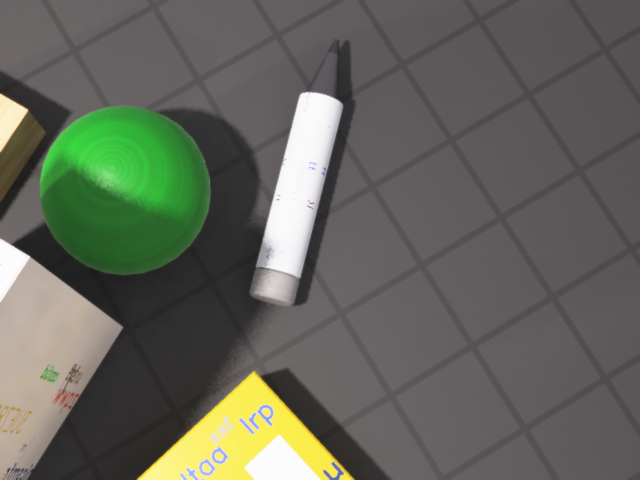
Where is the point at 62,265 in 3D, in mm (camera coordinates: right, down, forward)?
(-108, 11, 500)

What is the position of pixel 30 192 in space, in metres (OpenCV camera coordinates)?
(-0.123, -0.020, 0.506)

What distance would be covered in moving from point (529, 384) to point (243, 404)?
0.391 ft

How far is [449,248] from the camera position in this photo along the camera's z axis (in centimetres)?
50.1

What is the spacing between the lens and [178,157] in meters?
0.451

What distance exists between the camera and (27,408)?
16.61 inches

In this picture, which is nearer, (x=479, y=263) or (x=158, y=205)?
(x=158, y=205)

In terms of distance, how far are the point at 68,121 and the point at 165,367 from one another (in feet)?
0.376

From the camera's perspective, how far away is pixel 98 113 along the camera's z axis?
0.457 metres

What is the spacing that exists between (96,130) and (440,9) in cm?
16.7

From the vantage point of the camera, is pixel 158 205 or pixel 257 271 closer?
pixel 158 205

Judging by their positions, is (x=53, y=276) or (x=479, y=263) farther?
(x=479, y=263)

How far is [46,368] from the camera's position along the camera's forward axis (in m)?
0.417

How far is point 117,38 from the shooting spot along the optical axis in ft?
1.703

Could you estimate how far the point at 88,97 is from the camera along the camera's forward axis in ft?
1.686

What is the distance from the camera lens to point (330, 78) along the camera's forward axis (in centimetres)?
50.0

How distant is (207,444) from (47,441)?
69 millimetres
